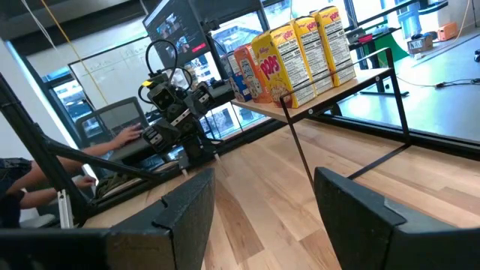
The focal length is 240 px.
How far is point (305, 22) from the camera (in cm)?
37.6
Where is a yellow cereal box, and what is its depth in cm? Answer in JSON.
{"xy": [275, 47], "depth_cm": 35.8}
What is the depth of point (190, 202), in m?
0.073
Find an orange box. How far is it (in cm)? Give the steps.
Position in the image: (447, 31)
Edge pixels: (438, 36), (457, 27)
Apparent span = √((457 - 438)² + (36 - 27)²) = 21 px
True span ≈ 25.7 cm
Distance from the camera = focal length · true span / apparent span = 240 · 25.7 / 21 = 293.7 cm
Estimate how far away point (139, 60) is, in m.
3.231
